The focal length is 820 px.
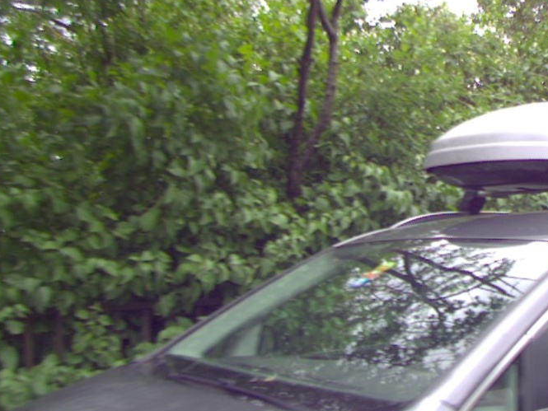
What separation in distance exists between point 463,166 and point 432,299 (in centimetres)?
79

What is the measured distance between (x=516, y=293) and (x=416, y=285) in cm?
168

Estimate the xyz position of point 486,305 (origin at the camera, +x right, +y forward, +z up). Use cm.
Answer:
(60, 222, -27)

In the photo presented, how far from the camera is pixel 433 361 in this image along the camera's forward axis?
12.7 feet

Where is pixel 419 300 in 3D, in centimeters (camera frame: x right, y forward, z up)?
(71, 383, -44)

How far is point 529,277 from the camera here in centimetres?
226

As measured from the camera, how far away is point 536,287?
2.25 metres

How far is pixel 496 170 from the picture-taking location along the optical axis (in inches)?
126

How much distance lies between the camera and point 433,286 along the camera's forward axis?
12.5ft

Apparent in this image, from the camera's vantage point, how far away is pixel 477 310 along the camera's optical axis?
2211 millimetres

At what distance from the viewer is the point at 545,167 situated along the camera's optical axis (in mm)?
3119

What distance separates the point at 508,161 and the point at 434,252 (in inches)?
21.2

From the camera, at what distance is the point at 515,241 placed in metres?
2.69

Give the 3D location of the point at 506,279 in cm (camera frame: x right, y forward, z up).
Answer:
(68, 229, -21)

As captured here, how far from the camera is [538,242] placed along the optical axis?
297cm
